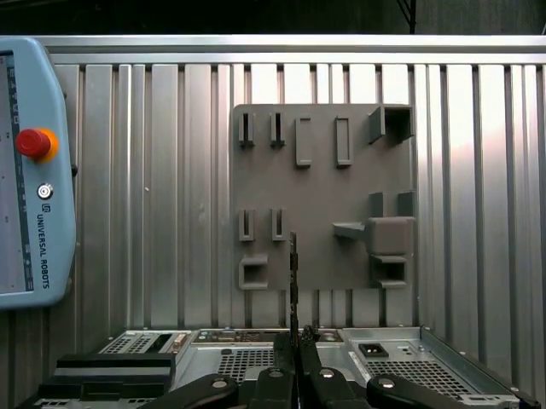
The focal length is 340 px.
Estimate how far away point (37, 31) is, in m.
1.122
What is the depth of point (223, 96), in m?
0.401
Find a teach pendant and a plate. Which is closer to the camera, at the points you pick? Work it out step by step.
Teach pendant: pixel (30, 170), depth ~ 35.6 cm
Plate: pixel (324, 196), depth ~ 39.3 cm
Compare the depths: 35.6 < 39.3
Closer to the camera: teach pendant
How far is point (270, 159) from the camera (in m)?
0.393
